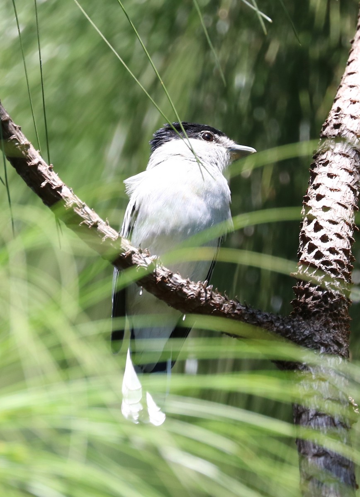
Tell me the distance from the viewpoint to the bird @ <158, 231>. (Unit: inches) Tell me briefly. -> The bird @ <158, 231> is at a depth of 14.2 inches.
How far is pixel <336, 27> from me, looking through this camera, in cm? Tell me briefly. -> The depth of pixel <336, 27> is 30.8 centimetres.
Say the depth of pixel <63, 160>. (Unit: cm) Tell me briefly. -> Pixel <63, 160> lies at roughly 30.0 centimetres from the camera.
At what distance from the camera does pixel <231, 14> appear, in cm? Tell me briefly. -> The distance between the lens and pixel <231, 14> is 30.9 centimetres.
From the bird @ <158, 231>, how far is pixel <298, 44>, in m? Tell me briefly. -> A string stretched from the bird @ <158, 231> to pixel <298, 44> would measure 0.101 metres.
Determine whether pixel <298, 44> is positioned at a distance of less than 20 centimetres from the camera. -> no
